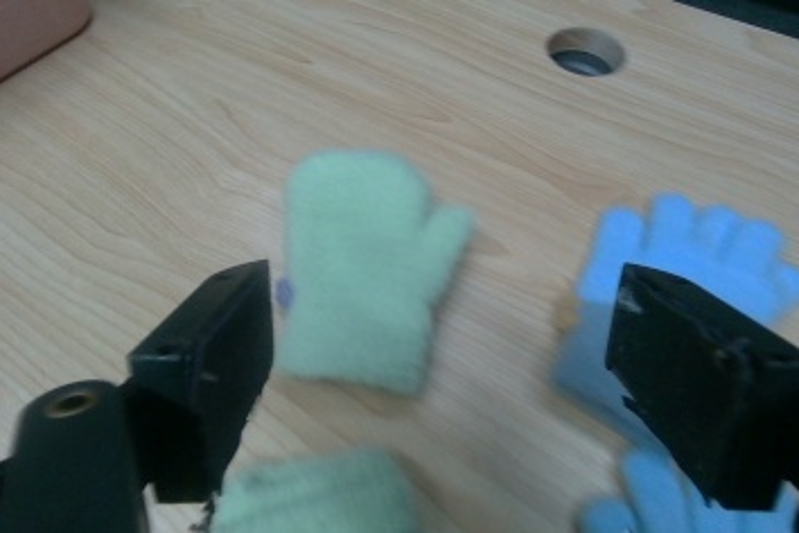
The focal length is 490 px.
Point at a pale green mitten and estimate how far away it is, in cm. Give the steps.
Location: (378, 242)
Endpoints: (286, 255), (447, 281)
Size in the image = √((447 − 286)² + (281 − 255)²) = 163 px
True size ≈ 7.1 cm
Depth = focal length × true size ÷ size in the image = 490 × 7.1 ÷ 163 = 21.3 cm
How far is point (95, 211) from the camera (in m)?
0.247
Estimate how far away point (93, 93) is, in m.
0.292
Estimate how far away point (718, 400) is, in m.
0.069
